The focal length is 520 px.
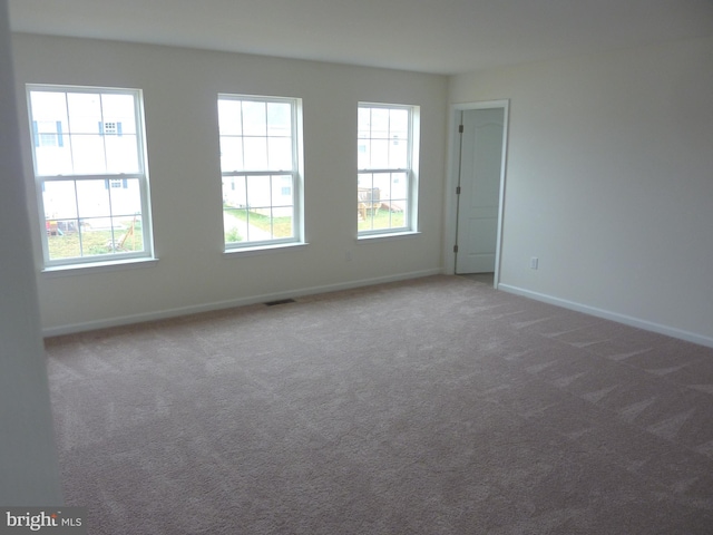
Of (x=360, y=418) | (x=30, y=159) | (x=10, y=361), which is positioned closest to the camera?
(x=10, y=361)

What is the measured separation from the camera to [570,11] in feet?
10.6

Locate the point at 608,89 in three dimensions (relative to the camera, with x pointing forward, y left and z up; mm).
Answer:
(4645, -2240, 1577)

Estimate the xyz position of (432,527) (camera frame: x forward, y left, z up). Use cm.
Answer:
(221, -32, -110)

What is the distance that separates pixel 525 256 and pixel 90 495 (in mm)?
4584

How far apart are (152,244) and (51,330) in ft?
3.55

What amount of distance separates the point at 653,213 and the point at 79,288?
16.2 feet

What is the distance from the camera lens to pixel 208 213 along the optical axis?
4.98 meters

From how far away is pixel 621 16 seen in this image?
11.0 ft

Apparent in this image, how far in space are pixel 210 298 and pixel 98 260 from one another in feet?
3.47

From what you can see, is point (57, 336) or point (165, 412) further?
point (57, 336)

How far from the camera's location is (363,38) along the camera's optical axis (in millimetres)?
4086

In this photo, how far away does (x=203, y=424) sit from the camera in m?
3.03

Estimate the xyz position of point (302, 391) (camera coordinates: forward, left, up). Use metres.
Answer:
(3.44, 0.35, -0.82)

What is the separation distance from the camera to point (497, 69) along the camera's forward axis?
5613 millimetres

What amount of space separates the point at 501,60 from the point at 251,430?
4160 mm

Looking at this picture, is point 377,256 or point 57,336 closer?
point 57,336

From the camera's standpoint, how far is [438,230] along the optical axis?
21.8ft

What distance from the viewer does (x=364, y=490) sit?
8.02 feet

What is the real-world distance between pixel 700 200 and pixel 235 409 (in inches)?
152

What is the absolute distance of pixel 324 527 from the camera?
7.23 ft

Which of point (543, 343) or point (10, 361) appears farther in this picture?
point (543, 343)

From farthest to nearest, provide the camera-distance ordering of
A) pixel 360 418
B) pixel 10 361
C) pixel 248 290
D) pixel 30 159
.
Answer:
pixel 248 290 > pixel 30 159 > pixel 360 418 > pixel 10 361
